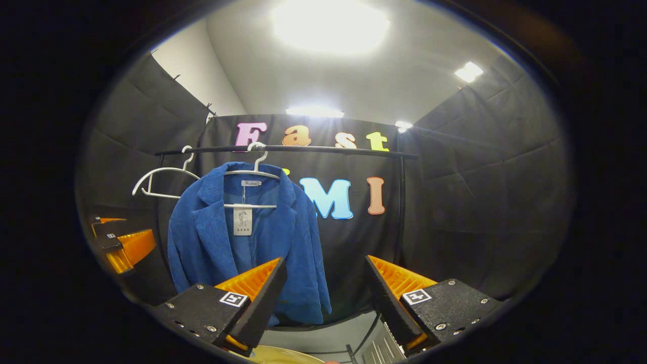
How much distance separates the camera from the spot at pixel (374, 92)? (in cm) 200.1 cm
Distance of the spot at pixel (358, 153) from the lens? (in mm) 420 mm
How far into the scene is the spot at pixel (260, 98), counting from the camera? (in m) 2.077 m
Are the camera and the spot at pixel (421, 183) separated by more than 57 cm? Yes
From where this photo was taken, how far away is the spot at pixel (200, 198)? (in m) 0.251 m
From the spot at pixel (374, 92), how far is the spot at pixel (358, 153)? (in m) 2.289 m
